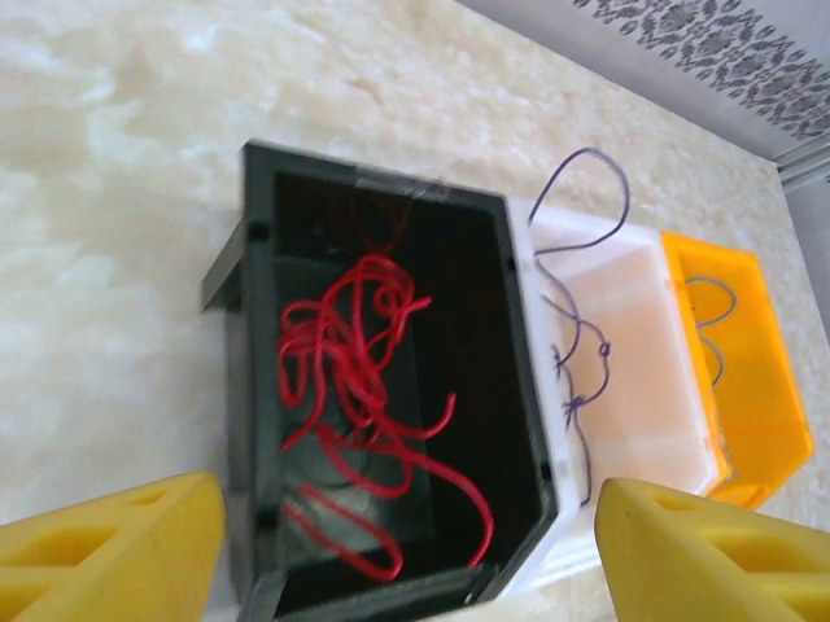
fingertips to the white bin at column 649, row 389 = 0.241 m
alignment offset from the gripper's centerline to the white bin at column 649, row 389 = right: 0.137 m, down: 0.094 m
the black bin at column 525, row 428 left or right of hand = right
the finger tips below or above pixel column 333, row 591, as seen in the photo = above
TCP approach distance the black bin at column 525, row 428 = 0.098 m
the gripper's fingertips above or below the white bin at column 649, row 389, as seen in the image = below
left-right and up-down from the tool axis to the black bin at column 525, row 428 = right: 0.047 m, down: 0.061 m
